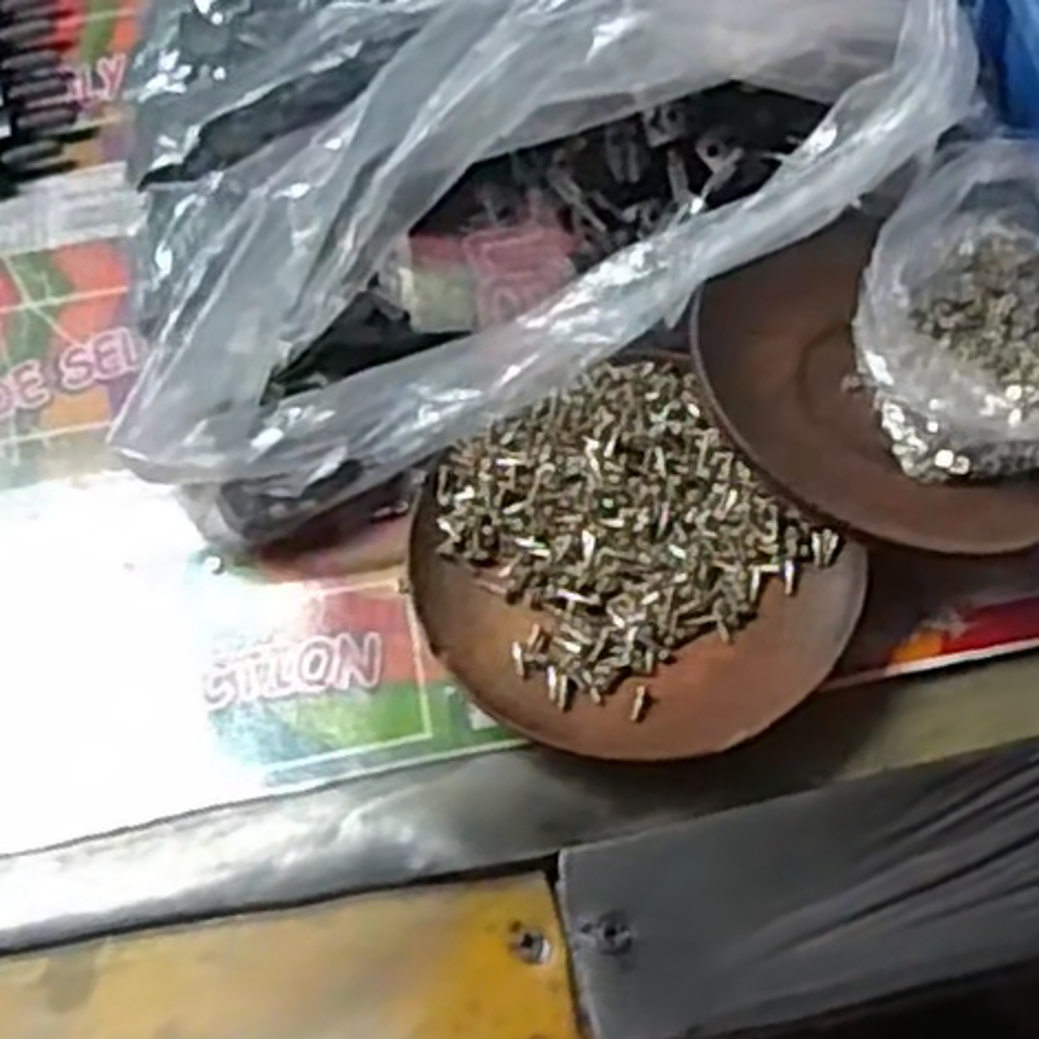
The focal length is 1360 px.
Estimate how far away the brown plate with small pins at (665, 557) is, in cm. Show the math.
Edges: (485, 431), (768, 731)
True size ≈ 10.6 cm
Apparent size = sqrt((768 - 485)^2 + (731 - 431)^2) = 412 px
Depth = focal length * true size / apparent size = 1360 * 10.6 / 412 = 35.0 cm
